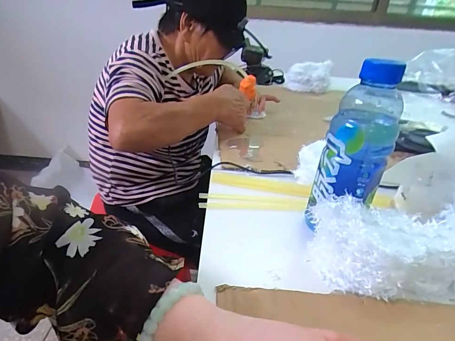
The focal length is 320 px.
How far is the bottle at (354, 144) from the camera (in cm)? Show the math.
Edge pixels: (365, 59), (314, 230)
True size ≈ 21.0 cm
Size in pixels = √((365 - 314)² + (230 - 59)²) = 178 px
Depth = focal length · true size / size in pixels = 320 · 21.0 / 178 = 37.8 cm
